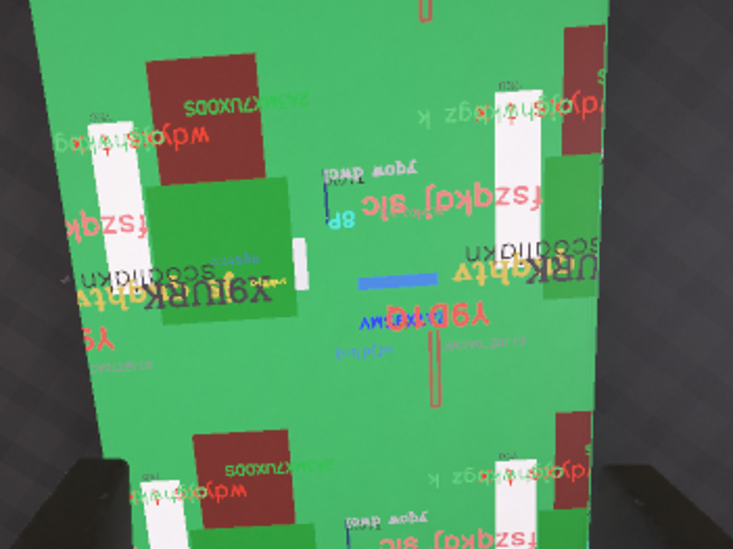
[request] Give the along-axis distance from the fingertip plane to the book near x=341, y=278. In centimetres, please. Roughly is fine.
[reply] 11 centimetres.
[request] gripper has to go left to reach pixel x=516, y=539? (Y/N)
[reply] N.
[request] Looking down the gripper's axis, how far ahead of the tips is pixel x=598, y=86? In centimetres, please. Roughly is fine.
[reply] 11 centimetres.
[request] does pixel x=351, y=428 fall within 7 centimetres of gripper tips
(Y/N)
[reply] N.
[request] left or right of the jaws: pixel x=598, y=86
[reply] Right.
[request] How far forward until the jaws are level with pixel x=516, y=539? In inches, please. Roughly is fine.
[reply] 5 inches.
